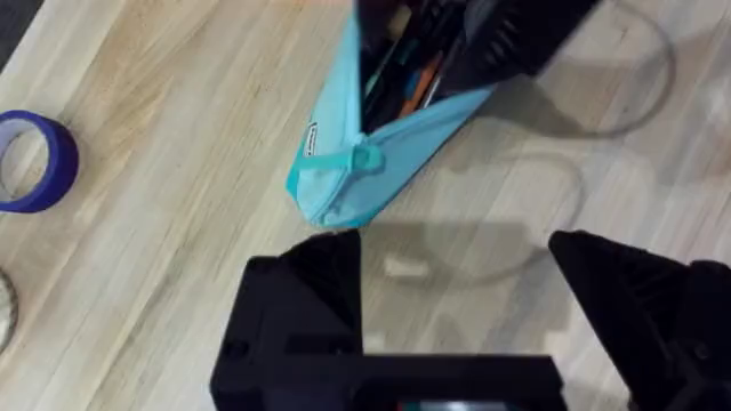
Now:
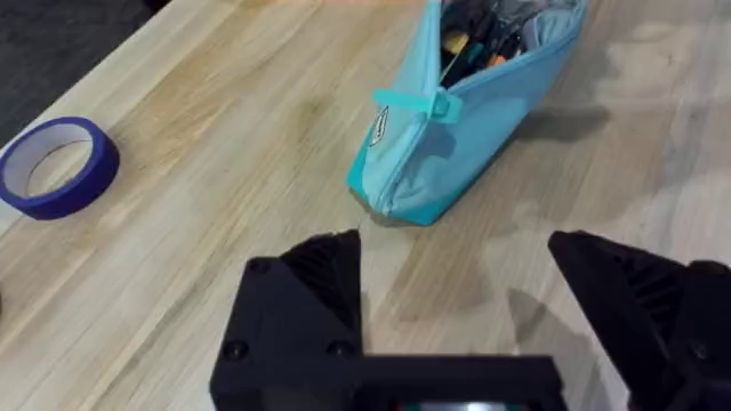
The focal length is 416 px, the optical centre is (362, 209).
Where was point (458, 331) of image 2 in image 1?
[379, 319]
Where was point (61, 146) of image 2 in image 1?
[18, 135]
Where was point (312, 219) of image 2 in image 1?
[260, 217]
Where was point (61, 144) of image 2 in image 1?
[18, 132]
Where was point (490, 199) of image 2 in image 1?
[417, 199]
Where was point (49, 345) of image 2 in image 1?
[63, 324]
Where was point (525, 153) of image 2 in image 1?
[456, 150]
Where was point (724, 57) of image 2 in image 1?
[680, 31]
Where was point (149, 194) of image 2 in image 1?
[112, 188]
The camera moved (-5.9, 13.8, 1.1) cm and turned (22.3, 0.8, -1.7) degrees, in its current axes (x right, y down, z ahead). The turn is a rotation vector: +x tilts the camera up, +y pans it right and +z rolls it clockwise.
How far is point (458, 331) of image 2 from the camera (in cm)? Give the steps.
In image 1: (379, 319)
Lens distortion: small
Without the rotation = (379, 319) rotated by (-22.3, -0.8, 1.7) degrees = (369, 524)
Disparity in y = 524 - 331 = 193 px
Pixels from centre = 524 - 209 = 315 px
Depth = (focal length * move down - pixels from centre * move ahead) / disparity = (416 * 13.8 - 315 * 1.1) / 193 = (5740.8 - 346.5) / 193 = 5394.3 / 193 = 27.9 cm
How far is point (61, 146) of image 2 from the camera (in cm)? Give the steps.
In image 1: (18, 135)
Lens distortion: small
Without the rotation = (18, 135) rotated by (-22.3, -0.8, 1.7) degrees = (7, 289)
Disparity in y = 289 - 146 = 143 px
Pixels from centre = 289 - 209 = 80 px
Depth = (focal length * move down - pixels from centre * move ahead) / disparity = (416 * 13.8 - 80 * 1.1) / 143 = (5740.8 - 88) / 143 = 5652.8 / 143 = 39.5 cm
